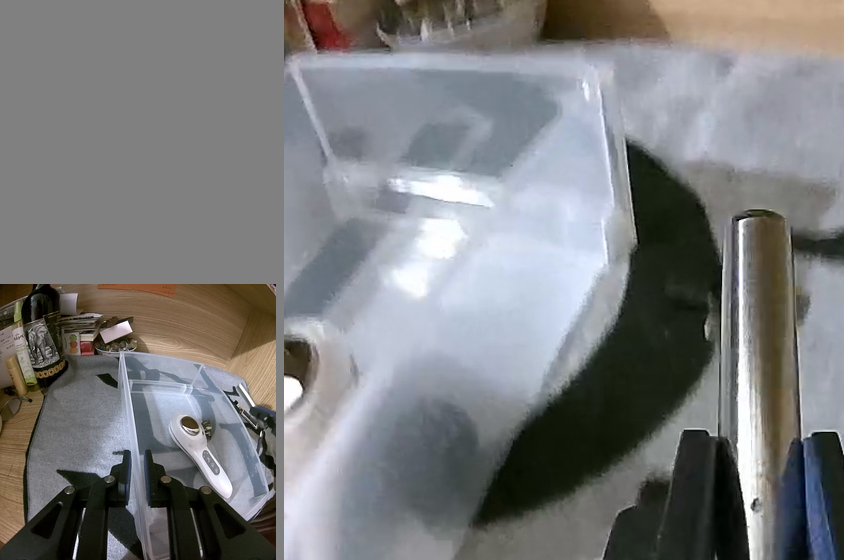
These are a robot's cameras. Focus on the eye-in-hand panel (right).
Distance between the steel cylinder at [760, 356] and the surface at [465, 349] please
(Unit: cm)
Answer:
14.2cm
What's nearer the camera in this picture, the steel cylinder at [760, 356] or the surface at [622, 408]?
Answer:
The steel cylinder at [760, 356]
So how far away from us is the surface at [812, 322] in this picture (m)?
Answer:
0.213m
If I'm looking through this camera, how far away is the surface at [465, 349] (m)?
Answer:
0.237m
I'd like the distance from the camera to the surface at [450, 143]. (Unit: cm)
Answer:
26.6cm
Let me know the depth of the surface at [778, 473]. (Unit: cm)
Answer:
10.4cm
